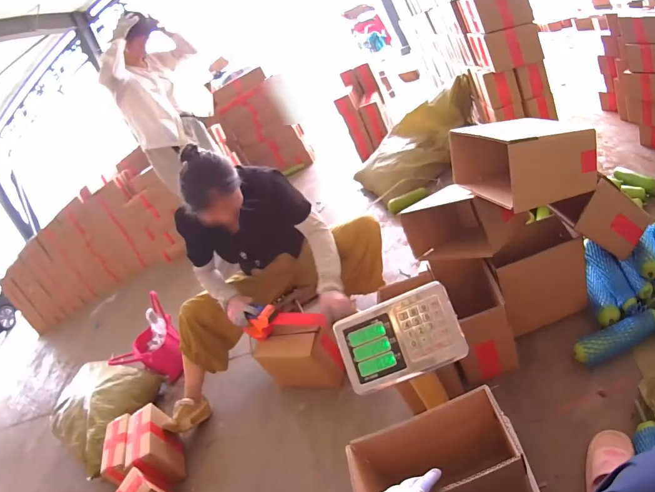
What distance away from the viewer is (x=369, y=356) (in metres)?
0.708

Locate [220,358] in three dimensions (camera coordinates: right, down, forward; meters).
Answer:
(-0.394, 0.395, 1.308)

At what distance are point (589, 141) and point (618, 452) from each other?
2.140 feet

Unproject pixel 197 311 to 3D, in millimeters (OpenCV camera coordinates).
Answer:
(-452, 216, 1259)

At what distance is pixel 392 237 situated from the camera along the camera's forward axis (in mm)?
1653

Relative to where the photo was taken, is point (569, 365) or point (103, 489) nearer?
point (569, 365)

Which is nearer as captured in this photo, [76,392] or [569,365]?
[569,365]

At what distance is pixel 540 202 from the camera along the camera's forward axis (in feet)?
2.207

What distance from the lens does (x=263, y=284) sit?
1.288 m

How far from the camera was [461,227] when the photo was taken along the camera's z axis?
1154mm

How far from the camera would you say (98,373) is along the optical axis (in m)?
1.542

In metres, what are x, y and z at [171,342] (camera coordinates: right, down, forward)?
(-0.665, 0.387, 1.480)

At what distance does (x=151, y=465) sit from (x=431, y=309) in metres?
0.963

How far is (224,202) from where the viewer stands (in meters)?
1.004

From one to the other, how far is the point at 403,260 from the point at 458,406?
0.959 m

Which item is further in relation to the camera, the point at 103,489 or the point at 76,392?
the point at 76,392

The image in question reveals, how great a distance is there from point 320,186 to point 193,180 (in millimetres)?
1745

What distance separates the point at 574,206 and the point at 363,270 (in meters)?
0.643

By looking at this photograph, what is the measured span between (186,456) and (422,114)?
185.7cm

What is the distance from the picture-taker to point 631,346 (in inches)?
26.34

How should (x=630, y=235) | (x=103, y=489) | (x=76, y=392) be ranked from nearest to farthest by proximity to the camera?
(x=630, y=235), (x=103, y=489), (x=76, y=392)

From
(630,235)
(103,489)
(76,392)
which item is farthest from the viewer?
(76,392)

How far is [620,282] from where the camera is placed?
0.781 meters
